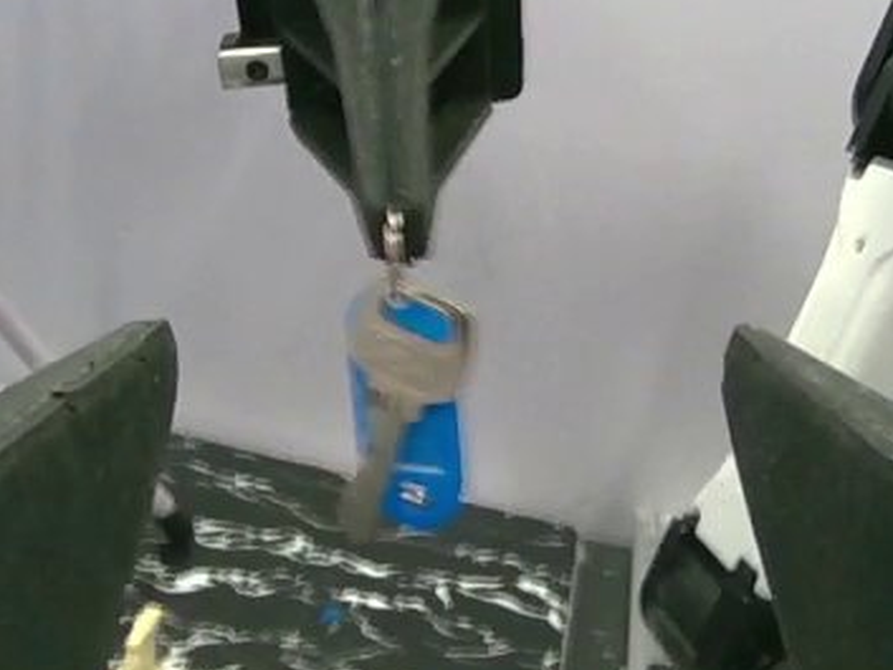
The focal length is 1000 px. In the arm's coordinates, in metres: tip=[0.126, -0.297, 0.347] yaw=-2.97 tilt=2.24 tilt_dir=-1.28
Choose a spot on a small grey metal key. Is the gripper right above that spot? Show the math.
Small grey metal key: pixel (413, 372)
Going straight down, the gripper lands: below the image
Offset right in the image: about -0.004 m
Offset up in the image: about 0.027 m
Image right, in the arm's axes = (cos(yaw), sin(yaw)) = (cos(-2.97), sin(-2.97)) = (-0.985, -0.171)
Image up, in the arm's axes = (-sin(yaw), cos(yaw)) = (0.171, -0.985)
Move = offset right * image right + offset up * image up = -0.004 * (-0.985, -0.171) + 0.027 * (0.171, -0.985) = (0.009, -0.026) m
New position = tip + move = (0.126, -0.297) + (0.009, -0.026) = (0.135, -0.323) m
Distance to move = sqrt(0.009^2 + (-0.026)^2) = 0.028 m
Lined up (within 0.02 m)? 0.028 >= 0.02, so no
